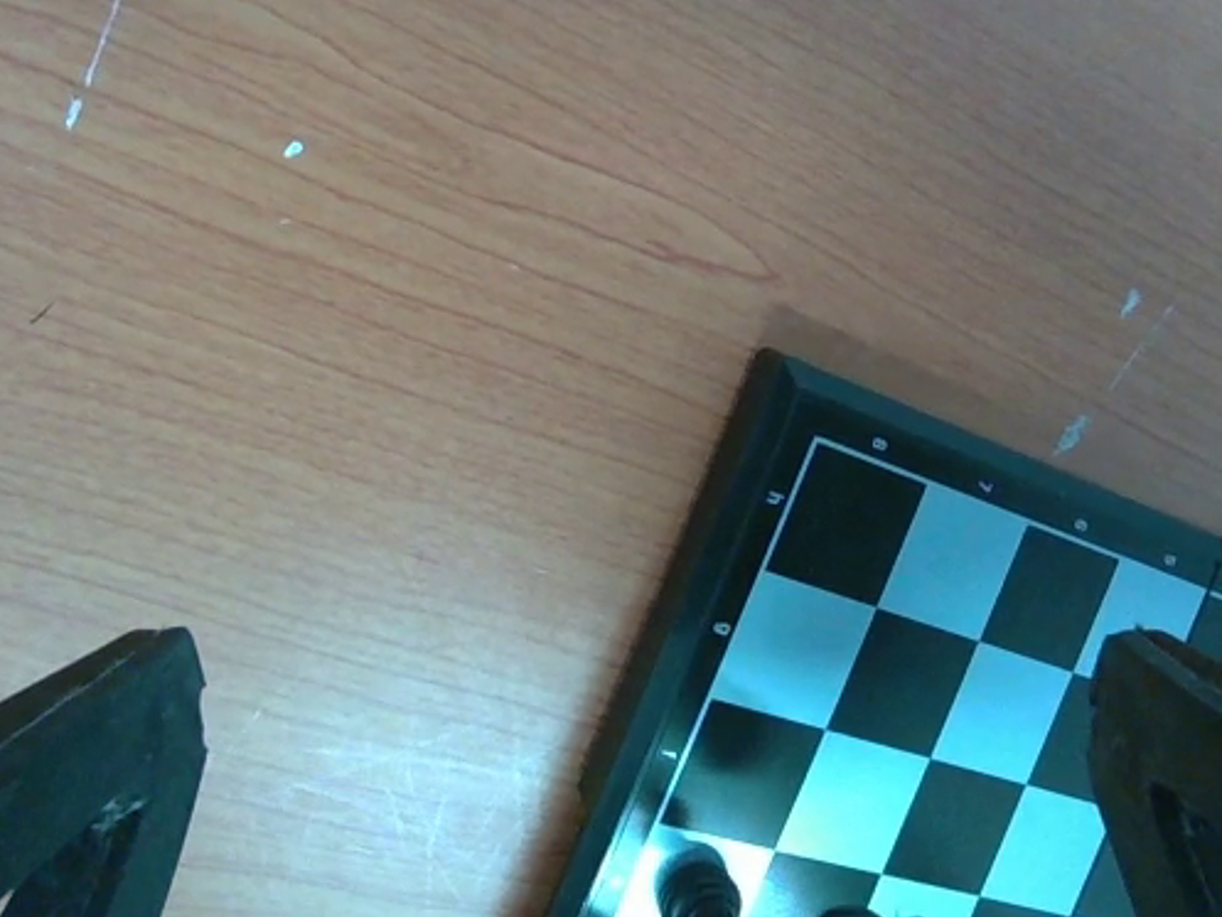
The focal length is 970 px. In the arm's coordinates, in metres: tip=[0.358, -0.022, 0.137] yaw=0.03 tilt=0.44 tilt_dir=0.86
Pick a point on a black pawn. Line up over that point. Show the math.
Black pawn: pixel (694, 893)
Spot straight below the gripper: (479, 439)
Gap right in the image: about 0.043 m
Gap up in the image: about -0.103 m
Image right, in the arm's axes = (cos(yaw), sin(yaw)) = (cos(0.03), sin(0.03)) = (1.000, 0.030)
Image up, in the arm's axes = (-sin(yaw), cos(yaw)) = (-0.030, 1.000)
Move = gap right * image right + gap up * image up = 0.043 * (1.000, 0.030) + (-0.103) * (-0.030, 1.000) = (0.046, -0.102) m
New position = tip + move = (0.358, -0.022) + (0.046, -0.102) = (0.404, -0.124) m
Distance to move = sqrt(0.046^2 + (-0.102)^2) = 0.112 m
Lined up before the move (within 0.02 m)? 0.112 >= 0.02, so no
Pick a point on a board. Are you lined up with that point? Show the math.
Board: pixel (854, 709)
Spot straight below the gripper: (479, 439)
Gap right in the image: about 0.085 m
Gap up in the image: about -0.068 m
Image right, in the arm's axes = (cos(yaw), sin(yaw)) = (cos(0.03), sin(0.03)) = (1.000, 0.030)
Image up, in the arm's axes = (-sin(yaw), cos(yaw)) = (-0.030, 1.000)
Move = gap right * image right + gap up * image up = 0.085 * (1.000, 0.030) + (-0.068) * (-0.030, 1.000) = (0.087, -0.065) m
New position = tip + move = (0.358, -0.022) + (0.087, -0.065) = (0.445, -0.087) m
Distance to move = sqrt(0.087^2 + (-0.065)^2) = 0.109 m
Lined up (within 0.02 m)? 0.109 >= 0.02, so no
